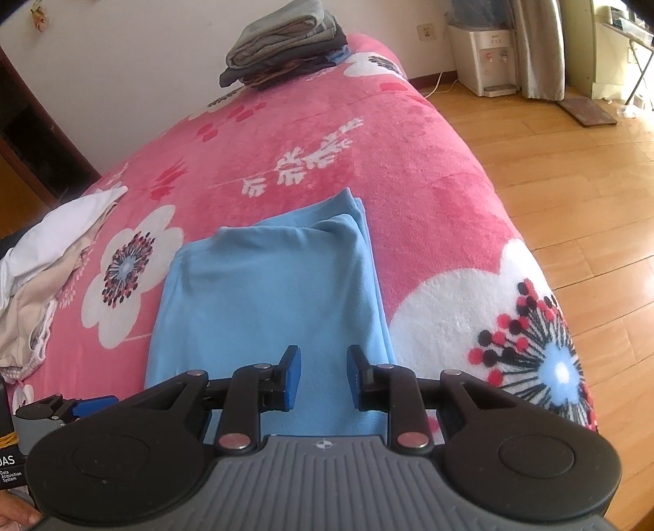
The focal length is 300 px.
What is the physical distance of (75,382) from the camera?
31.5 centimetres

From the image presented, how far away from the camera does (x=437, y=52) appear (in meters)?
1.192

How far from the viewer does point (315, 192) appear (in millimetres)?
306

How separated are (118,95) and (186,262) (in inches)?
69.55

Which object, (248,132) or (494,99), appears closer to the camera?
(248,132)

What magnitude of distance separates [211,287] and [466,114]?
1.354 m

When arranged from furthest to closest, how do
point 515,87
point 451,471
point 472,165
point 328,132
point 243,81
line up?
point 515,87 → point 243,81 → point 328,132 → point 472,165 → point 451,471

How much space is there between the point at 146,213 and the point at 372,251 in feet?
1.452

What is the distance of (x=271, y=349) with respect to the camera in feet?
0.708

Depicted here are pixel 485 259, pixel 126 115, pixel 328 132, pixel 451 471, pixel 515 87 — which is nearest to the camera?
pixel 451 471

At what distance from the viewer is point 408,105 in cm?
35.3

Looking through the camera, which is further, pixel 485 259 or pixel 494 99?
pixel 494 99

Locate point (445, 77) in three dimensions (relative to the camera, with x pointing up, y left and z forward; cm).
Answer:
(109.1, -65.4, 129.7)

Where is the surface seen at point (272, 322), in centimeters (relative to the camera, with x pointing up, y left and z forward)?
(-3.3, 4.0, 22.7)

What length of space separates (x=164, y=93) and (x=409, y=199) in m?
1.729

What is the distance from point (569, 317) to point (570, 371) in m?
0.619

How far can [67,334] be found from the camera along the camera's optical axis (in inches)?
15.13

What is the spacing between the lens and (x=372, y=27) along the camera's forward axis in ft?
3.632

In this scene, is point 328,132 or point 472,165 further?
point 328,132

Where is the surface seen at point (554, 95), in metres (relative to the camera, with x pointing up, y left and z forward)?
(0.865, -1.085, 0.930)

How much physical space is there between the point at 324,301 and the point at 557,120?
144.5cm

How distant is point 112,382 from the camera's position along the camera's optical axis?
286 mm

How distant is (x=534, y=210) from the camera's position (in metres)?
0.766
